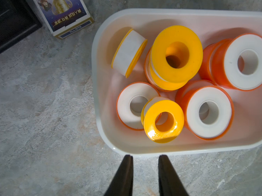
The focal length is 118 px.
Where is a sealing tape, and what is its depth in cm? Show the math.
Location: (192, 55)
Edge pixels: (151, 47), (198, 70)
Apparent span = √((198 - 151)² + (70 - 47)²) = 52 px
True span ≈ 6.5 cm
Distance = focal length · true span / apparent span = 118 · 6.5 / 52 = 14.8 cm
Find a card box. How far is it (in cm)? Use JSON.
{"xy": [64, 9], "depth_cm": 16.8}
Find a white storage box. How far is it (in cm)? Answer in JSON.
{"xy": [198, 12], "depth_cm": 14.2}
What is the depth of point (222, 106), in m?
0.172
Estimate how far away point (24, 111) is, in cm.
19.7
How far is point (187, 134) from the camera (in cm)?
17.8
